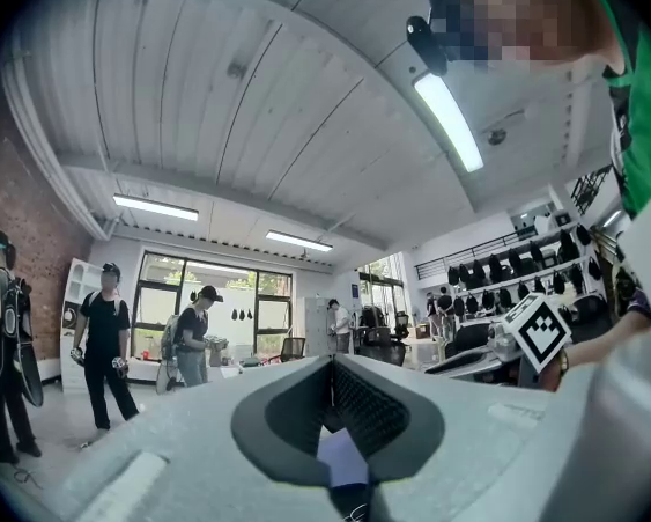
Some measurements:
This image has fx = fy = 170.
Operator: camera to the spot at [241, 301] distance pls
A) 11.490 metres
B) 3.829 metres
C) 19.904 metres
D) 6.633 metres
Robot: B) 3.829 metres
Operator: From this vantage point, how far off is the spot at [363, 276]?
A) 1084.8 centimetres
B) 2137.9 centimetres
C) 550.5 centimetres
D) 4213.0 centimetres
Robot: C) 550.5 centimetres
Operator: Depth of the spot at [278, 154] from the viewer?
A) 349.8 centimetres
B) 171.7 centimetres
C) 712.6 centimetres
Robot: B) 171.7 centimetres
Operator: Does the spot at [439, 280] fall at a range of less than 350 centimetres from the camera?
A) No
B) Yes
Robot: A) No
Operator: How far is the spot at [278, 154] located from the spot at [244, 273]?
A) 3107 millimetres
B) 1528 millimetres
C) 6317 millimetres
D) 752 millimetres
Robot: A) 3107 millimetres
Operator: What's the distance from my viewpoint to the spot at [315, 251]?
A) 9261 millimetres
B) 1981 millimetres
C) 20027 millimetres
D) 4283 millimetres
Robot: D) 4283 millimetres
